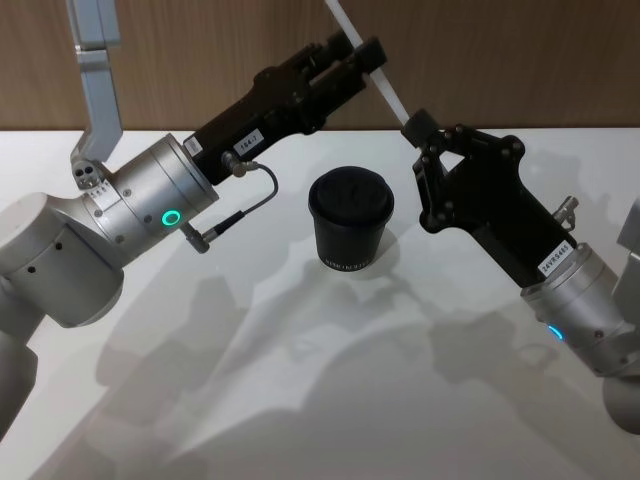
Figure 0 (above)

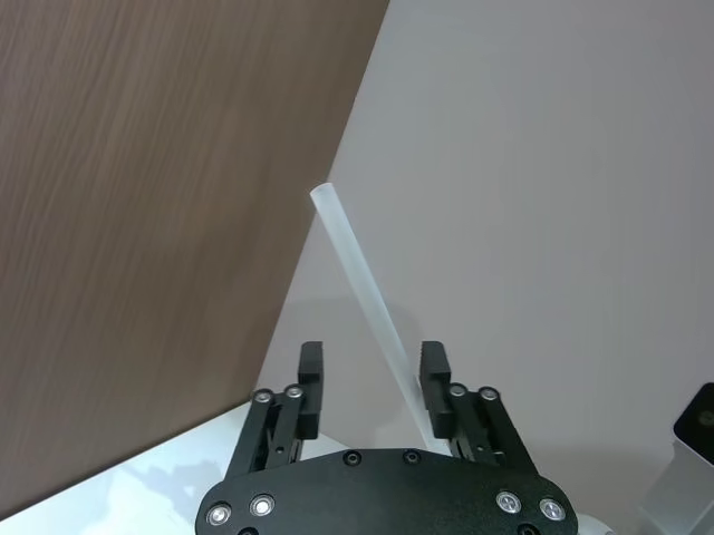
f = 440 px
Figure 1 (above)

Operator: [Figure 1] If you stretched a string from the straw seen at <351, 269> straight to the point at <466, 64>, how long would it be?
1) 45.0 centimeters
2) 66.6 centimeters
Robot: 2
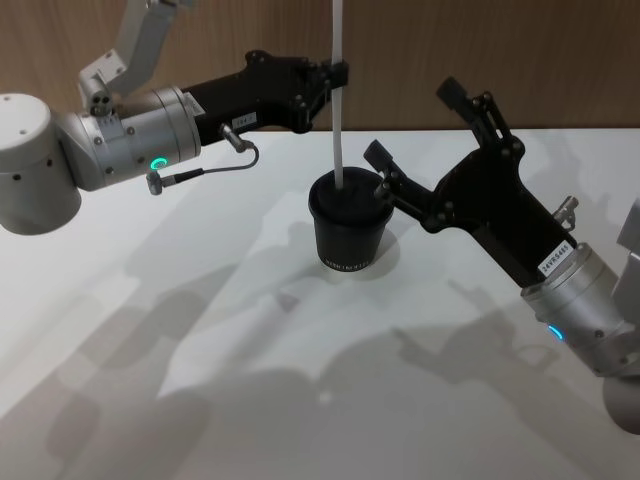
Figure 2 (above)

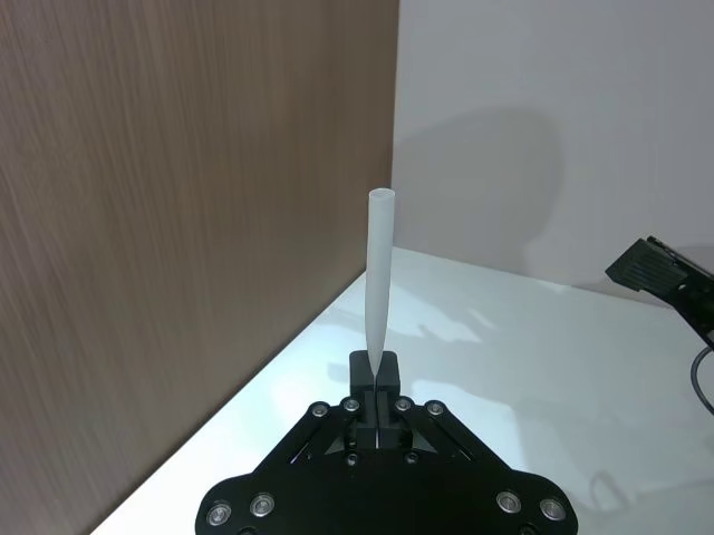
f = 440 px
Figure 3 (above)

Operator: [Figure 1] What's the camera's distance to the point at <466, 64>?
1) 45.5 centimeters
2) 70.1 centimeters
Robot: 2
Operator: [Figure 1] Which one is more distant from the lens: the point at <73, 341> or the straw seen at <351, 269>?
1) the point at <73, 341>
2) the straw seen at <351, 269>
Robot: 1
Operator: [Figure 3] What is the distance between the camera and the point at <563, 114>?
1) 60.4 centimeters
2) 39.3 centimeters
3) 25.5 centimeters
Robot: 1
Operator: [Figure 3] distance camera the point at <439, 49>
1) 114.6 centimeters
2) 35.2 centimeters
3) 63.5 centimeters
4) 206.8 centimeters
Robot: 3
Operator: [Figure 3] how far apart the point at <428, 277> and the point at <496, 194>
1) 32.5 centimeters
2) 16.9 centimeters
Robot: 2
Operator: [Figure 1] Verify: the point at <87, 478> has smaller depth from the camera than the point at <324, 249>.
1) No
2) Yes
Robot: 2
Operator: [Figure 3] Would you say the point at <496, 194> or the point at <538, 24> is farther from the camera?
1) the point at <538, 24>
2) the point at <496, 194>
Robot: 2
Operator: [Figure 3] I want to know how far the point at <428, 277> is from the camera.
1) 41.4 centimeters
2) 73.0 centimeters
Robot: 2
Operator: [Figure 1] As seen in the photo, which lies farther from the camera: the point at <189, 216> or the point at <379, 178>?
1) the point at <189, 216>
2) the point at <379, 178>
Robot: 2
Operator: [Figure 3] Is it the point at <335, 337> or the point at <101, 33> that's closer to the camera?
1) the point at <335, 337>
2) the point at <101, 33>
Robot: 2
